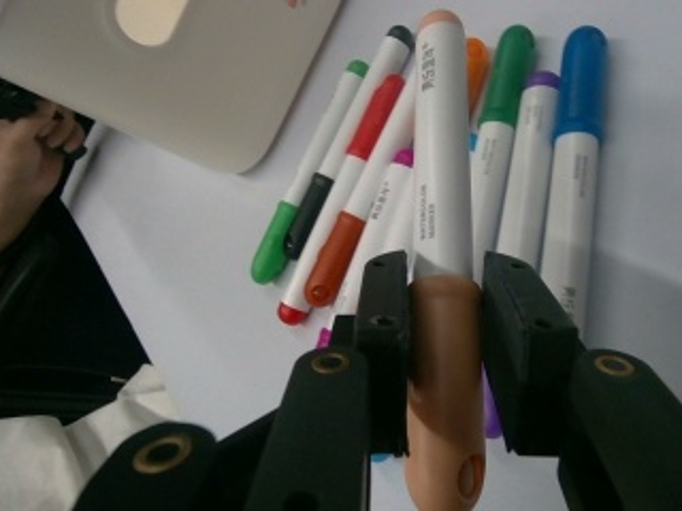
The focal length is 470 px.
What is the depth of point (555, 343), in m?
0.07
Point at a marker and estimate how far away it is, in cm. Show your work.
Location: (271, 260)
Edges: (261, 281), (352, 61)
Span in pixels = sqrt((352 - 261)**2 + (281 - 61)**2) = 238 px
True span ~ 13.7 cm
Depth = focal length * true span / span in pixels = 470 * 13.7 / 238 = 27.1 cm
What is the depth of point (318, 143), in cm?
26.4
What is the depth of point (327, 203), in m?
0.24
